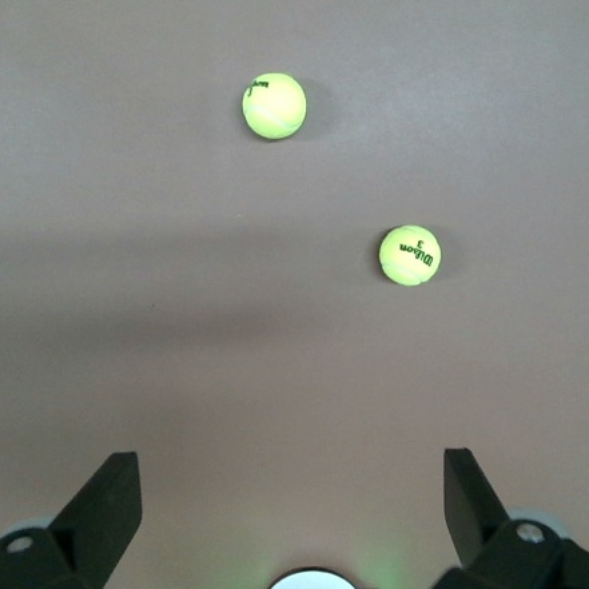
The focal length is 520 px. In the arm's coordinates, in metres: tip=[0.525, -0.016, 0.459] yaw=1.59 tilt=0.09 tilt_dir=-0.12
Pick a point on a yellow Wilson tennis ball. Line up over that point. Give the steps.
Yellow Wilson tennis ball: at (274, 98)
Going straight down, the gripper lands at: (317, 242)
Offset right in the image ~ -0.041 m
Offset up in the image ~ 0.159 m
Image right, in the arm's axes = (cos(yaw), sin(yaw)) = (cos(1.59), sin(1.59)) = (-0.019, 1.000)
Image up, in the arm's axes = (-sin(yaw), cos(yaw)) = (-1.000, -0.019)
Move = offset right * image right + offset up * image up = -0.041 * (-0.019, 1.000) + 0.159 * (-1.000, -0.019) = (-0.158, -0.044) m
Target = tip + move = (0.525, -0.016) + (-0.158, -0.044) = (0.367, -0.060) m
Length of the move = sqrt((-0.158)**2 + (-0.044)**2) = 0.164 m
Lined up already (within 0.02 m)? 0.164 >= 0.02, so no
